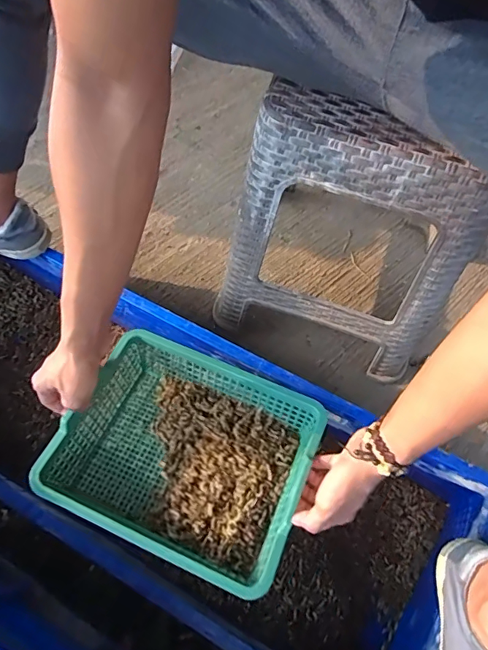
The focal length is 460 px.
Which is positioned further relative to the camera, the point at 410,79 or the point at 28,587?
the point at 28,587

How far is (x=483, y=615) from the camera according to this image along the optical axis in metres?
0.446

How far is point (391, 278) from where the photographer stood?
941 millimetres

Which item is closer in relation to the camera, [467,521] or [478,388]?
[478,388]

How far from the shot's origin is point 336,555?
674 mm

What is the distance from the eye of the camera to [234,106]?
1.140m

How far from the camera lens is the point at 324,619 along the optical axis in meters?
0.645

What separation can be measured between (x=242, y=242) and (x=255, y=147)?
15.9cm

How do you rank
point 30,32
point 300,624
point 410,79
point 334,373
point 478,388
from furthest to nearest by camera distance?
point 334,373 → point 300,624 → point 30,32 → point 410,79 → point 478,388

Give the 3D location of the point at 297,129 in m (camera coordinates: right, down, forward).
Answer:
(0.056, -0.203, 0.473)

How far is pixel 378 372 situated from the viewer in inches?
32.52

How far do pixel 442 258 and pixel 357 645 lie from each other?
553mm

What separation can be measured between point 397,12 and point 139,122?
20.9 centimetres

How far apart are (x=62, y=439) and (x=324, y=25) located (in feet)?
1.636

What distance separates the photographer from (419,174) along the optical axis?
1.529 feet

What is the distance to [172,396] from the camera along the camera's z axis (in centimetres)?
64.0

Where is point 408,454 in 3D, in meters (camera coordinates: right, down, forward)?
(0.142, 0.112, 0.394)

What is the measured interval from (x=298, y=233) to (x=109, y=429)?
582 millimetres

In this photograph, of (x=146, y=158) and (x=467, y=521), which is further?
(x=467, y=521)

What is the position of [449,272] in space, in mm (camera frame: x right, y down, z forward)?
(261, -67, 579)

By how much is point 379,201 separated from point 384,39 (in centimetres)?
18.2

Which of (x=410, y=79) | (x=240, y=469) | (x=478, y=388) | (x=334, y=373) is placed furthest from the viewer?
(x=334, y=373)

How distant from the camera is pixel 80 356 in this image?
0.456 meters
